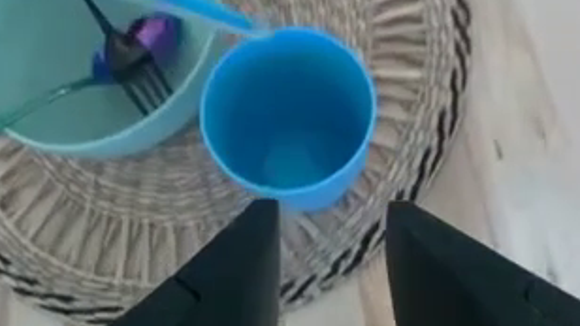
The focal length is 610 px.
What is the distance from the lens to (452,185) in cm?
34.5

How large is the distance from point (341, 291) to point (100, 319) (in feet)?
0.452

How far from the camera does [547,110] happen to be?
349 mm

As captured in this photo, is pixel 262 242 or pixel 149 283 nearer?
pixel 262 242

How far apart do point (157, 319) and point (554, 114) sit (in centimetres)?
33.0

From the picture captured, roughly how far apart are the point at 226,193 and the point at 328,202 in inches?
2.51

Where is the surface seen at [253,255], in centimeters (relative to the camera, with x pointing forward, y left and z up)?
(8.3, 0.5, -1.2)

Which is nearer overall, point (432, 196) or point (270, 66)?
point (270, 66)

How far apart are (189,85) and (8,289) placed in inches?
6.98

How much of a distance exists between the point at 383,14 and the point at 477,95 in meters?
0.079

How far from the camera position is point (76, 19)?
37.7cm

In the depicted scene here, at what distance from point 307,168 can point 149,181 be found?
98 millimetres

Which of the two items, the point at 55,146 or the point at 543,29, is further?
the point at 543,29

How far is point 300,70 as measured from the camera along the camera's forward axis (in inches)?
11.83

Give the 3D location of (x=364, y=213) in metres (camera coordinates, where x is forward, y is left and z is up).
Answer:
(0.347, -0.041, -0.028)

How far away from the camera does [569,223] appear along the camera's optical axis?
328 mm

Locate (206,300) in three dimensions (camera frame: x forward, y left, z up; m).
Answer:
(0.069, 0.009, -0.015)

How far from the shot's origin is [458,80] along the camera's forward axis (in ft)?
1.186

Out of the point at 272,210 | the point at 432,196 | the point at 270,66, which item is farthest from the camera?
the point at 432,196

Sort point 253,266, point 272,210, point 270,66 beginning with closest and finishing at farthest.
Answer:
point 253,266
point 272,210
point 270,66

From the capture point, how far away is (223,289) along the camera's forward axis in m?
0.072

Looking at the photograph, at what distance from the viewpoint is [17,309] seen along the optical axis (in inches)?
14.36

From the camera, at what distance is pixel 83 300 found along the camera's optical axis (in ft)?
1.171
